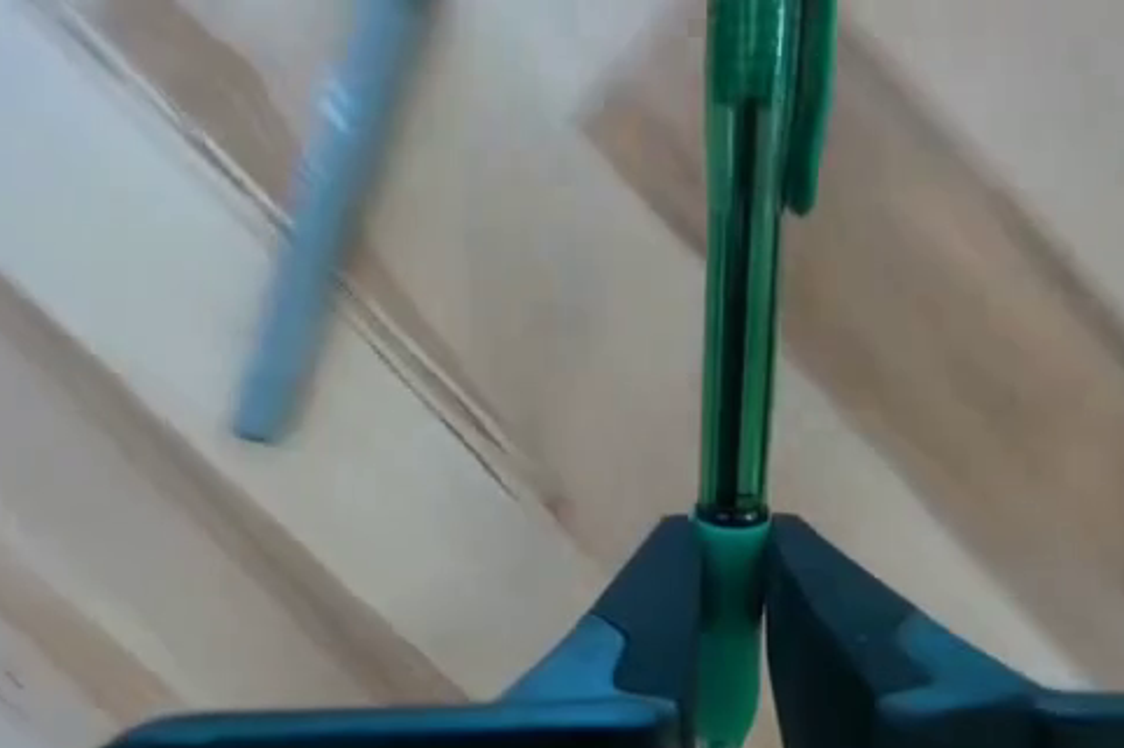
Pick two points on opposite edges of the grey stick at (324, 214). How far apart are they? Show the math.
Real size ≈ 1.1 cm
Edges: (292, 204), (359, 226)
Size in pixels = √((359 - 292)² + (226 - 204)²) = 71 px
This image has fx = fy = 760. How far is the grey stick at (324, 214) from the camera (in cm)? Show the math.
Depth = focal length × real size / size in pixels = 760 × 1.1 / 71 = 11.8 cm
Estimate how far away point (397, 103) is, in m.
0.118
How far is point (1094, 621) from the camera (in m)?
0.135
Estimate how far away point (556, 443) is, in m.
0.131
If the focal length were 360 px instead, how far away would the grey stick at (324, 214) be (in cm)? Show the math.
Depth = focal length × real size / size in pixels = 360 × 1.1 / 71 = 5.6 cm
